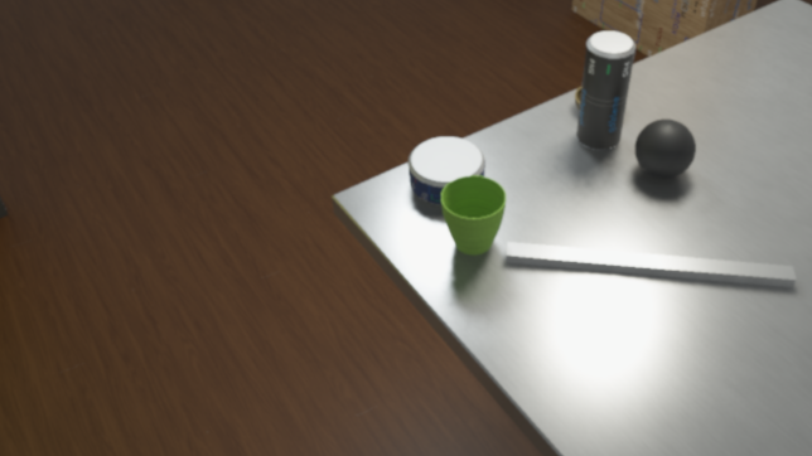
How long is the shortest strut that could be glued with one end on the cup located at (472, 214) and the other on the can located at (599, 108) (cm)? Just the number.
17.1
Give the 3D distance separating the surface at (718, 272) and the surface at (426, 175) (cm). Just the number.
31.3
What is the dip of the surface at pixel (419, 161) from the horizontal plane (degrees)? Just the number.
2
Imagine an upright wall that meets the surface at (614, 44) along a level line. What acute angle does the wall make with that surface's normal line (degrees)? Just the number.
0
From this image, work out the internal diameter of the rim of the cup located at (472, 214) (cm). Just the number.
6.2
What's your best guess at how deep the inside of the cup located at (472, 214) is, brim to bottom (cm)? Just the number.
5.9
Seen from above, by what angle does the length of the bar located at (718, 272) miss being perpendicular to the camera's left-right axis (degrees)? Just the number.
77
